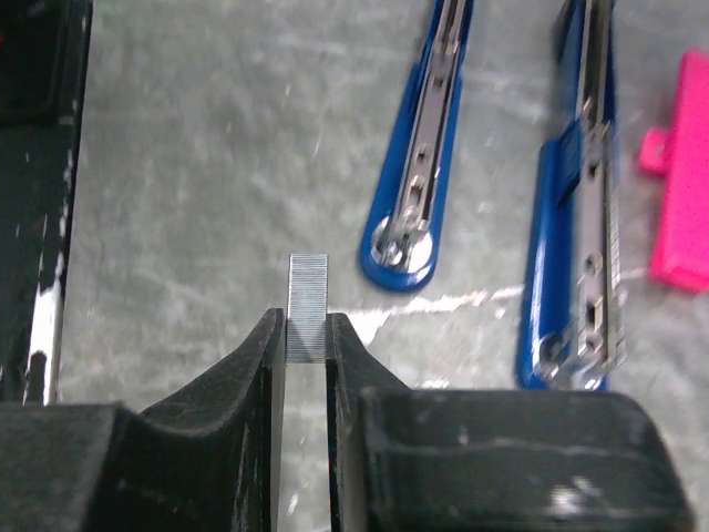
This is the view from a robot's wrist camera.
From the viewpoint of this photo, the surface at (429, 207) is 21.2 cm away.
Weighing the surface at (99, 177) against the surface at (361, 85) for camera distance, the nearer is the surface at (99, 177).
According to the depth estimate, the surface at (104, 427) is 3.3 cm from the camera.
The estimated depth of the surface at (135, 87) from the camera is 27.5 cm.
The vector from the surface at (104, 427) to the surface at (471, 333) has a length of 19.9 cm.
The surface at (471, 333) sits 21.8 cm from the camera.
